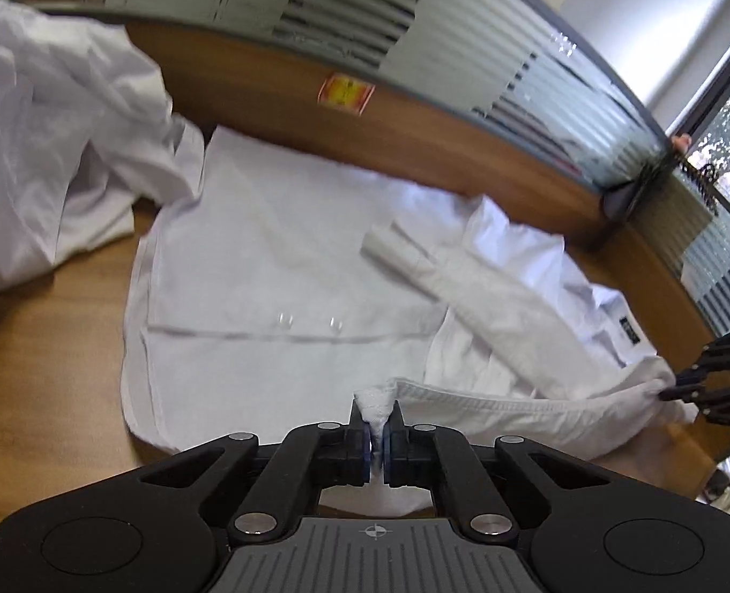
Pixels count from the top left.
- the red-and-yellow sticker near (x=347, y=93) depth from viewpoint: 0.451m.
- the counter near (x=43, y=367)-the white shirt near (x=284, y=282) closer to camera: The counter.
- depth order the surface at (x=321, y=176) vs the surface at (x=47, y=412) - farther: The surface at (x=321, y=176).
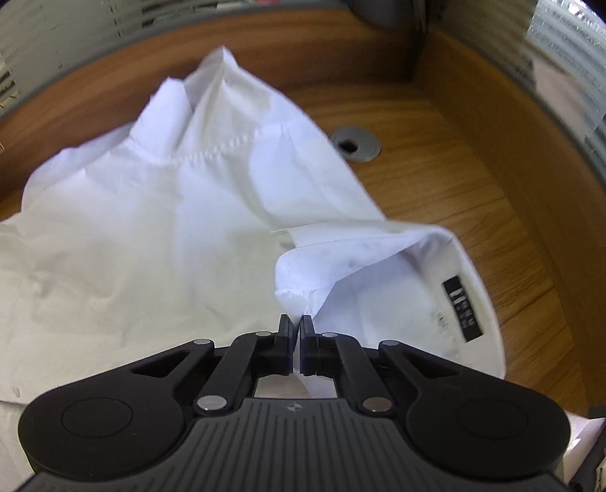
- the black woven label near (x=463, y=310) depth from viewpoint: 0.213m.
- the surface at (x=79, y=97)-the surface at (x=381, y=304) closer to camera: The surface at (x=381, y=304).
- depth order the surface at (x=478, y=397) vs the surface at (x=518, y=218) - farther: The surface at (x=518, y=218).
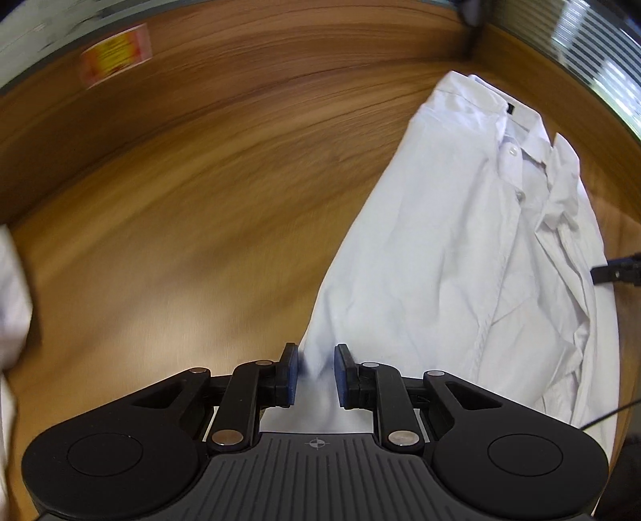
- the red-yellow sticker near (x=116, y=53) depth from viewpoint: 0.159m.
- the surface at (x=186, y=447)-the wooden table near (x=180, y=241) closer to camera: The surface at (x=186, y=447).
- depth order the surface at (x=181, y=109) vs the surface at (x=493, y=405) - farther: The surface at (x=181, y=109).
